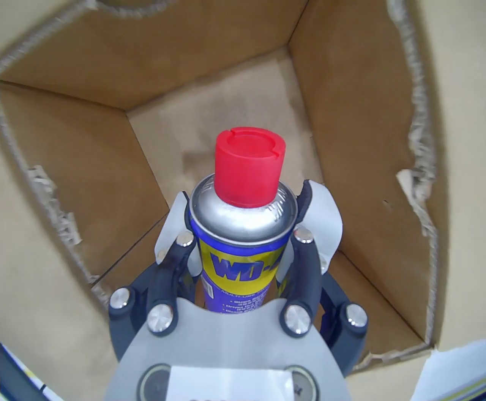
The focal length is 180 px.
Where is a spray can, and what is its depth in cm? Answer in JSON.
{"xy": [243, 213], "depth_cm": 8.5}
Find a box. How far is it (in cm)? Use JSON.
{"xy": [117, 98], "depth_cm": 19.4}
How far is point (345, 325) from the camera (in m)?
0.061
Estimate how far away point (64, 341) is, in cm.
12.5
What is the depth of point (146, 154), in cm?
24.3
